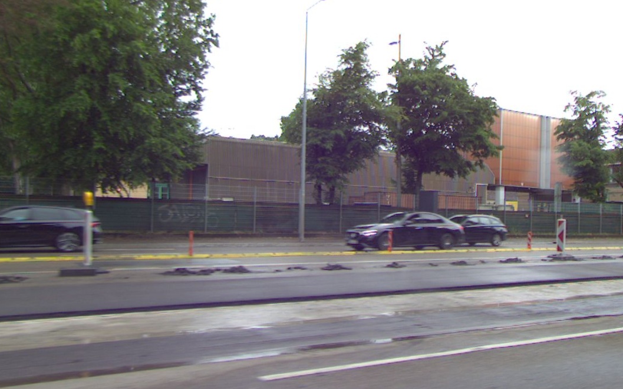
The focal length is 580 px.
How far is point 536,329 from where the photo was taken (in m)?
7.12

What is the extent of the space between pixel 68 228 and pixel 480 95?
22.4 m

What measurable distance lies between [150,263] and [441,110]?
21.7m

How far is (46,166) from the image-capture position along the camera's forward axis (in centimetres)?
2437

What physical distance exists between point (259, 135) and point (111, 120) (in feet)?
94.2

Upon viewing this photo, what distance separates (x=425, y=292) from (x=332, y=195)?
21.2 meters

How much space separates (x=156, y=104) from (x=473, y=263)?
15690 millimetres

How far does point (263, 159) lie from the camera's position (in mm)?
51115

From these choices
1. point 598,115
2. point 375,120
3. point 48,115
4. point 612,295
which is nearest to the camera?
point 612,295

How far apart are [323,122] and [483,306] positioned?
2225 centimetres

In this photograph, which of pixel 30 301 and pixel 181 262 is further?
pixel 181 262

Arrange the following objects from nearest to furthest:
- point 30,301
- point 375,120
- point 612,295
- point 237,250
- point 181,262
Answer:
point 30,301, point 612,295, point 181,262, point 237,250, point 375,120

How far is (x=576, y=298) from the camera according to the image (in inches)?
389

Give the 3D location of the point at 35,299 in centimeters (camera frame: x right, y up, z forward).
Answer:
(-390, -143, 821)

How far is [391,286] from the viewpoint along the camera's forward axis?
35.0 feet

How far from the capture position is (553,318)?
7801mm

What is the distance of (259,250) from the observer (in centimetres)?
1735

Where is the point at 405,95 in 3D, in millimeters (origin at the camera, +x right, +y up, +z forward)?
(5335, 5415, 33209)

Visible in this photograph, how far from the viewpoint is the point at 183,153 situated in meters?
27.3

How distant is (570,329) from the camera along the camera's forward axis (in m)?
7.15

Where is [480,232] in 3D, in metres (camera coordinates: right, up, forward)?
(8.08, -1.76, 27.65)

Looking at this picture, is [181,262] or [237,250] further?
[237,250]

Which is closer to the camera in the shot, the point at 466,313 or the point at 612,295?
the point at 466,313
